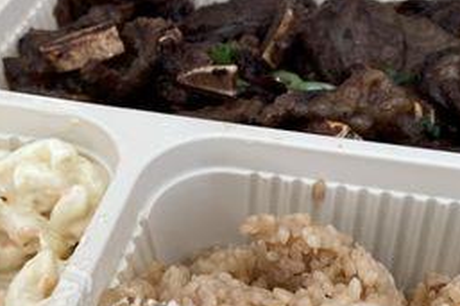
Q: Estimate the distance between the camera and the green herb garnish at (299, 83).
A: Close to 31 centimeters.
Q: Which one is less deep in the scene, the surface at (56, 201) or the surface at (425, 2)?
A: That's the surface at (56, 201).
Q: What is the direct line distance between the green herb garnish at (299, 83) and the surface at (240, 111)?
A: Best guess: 3 centimeters.
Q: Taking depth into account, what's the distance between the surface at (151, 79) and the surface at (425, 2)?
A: Roughly 9 centimeters.
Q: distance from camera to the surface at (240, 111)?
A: 29 centimeters from the camera.
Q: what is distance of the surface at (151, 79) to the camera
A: Approximately 31 centimeters.
